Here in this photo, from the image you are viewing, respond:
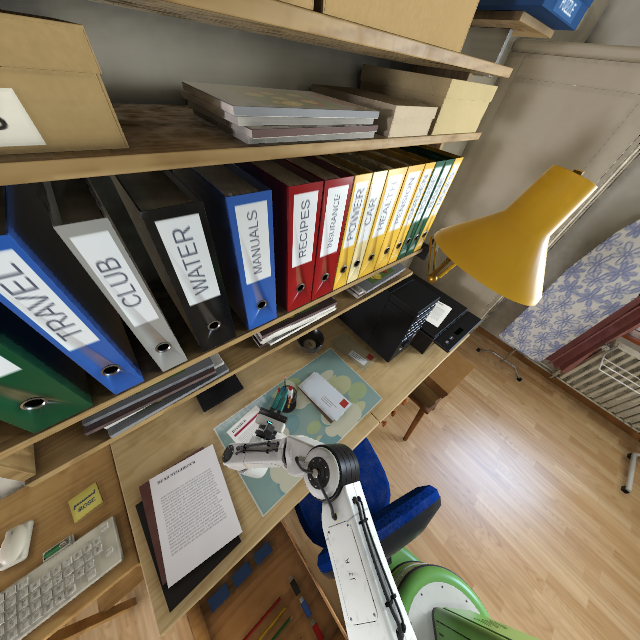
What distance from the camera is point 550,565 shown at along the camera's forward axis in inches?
53.03

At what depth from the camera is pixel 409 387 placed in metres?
1.164

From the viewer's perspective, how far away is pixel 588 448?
71.91 inches

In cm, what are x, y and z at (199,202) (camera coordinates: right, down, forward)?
(-17.2, -16.8, 33.7)

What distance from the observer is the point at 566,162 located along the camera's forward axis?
3.304 feet

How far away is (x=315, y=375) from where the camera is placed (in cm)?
113.9

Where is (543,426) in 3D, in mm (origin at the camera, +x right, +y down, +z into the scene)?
(1806, 861, 1907)

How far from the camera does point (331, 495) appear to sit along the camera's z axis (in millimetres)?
447

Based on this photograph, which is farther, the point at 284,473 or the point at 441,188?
the point at 284,473

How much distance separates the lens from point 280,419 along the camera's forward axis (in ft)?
2.513

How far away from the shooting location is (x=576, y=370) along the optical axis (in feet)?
6.348

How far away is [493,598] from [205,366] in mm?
1907

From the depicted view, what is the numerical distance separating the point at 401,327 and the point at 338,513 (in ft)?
2.548

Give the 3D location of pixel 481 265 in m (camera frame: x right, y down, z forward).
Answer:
(0.262, -0.088, 0.383)

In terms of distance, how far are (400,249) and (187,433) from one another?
1.073m

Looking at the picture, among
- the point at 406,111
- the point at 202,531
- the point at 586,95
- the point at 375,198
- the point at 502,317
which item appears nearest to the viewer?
the point at 406,111

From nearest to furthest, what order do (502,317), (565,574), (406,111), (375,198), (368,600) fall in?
1. (368,600)
2. (406,111)
3. (375,198)
4. (565,574)
5. (502,317)

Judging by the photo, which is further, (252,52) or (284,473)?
(284,473)

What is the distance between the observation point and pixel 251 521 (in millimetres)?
772

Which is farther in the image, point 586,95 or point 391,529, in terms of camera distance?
point 586,95

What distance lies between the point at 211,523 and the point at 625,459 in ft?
9.534

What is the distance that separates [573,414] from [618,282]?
1.193 m

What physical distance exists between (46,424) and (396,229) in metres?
0.910
